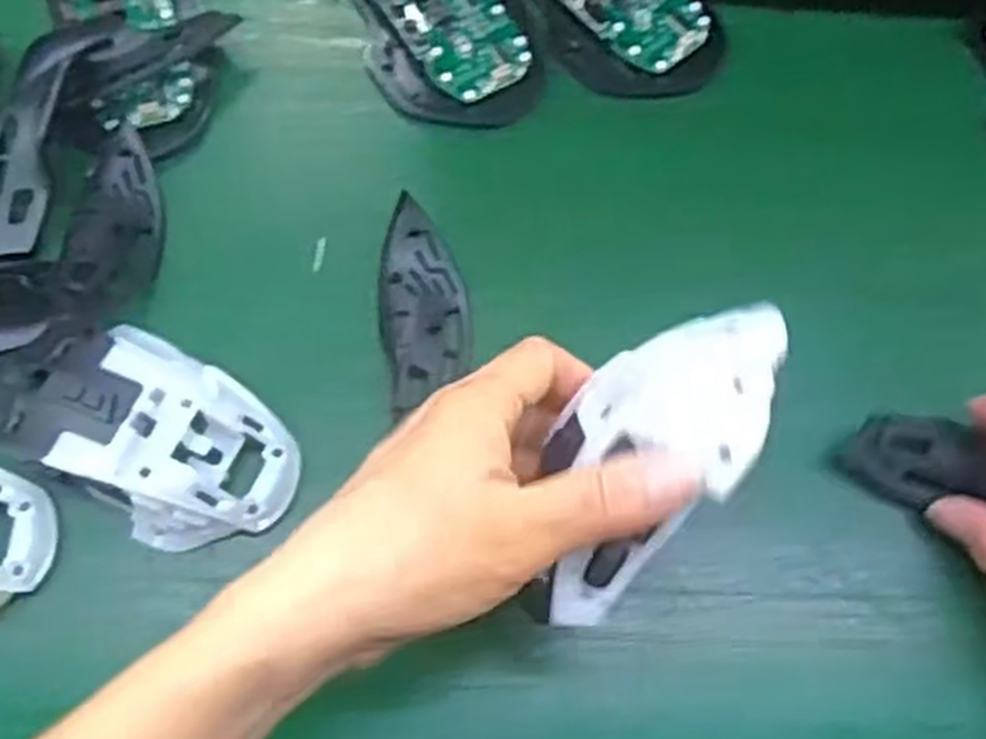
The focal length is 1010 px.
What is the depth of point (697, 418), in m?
0.282
